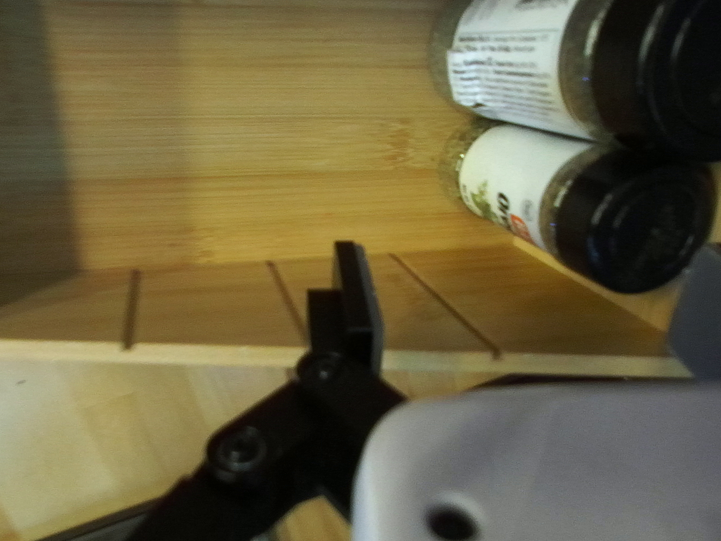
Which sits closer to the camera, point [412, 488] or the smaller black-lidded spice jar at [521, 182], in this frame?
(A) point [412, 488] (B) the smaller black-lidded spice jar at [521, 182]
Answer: (A) point [412, 488]
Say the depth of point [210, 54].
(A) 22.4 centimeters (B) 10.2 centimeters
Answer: (A) 22.4 centimeters
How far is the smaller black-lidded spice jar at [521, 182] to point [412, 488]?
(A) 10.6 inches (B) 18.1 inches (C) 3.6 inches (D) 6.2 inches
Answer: (D) 6.2 inches
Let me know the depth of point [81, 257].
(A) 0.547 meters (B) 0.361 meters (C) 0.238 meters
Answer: (C) 0.238 meters
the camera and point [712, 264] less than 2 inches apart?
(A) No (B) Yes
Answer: (A) No
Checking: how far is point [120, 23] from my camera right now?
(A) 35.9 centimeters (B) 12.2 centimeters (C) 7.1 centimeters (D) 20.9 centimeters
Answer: (D) 20.9 centimeters
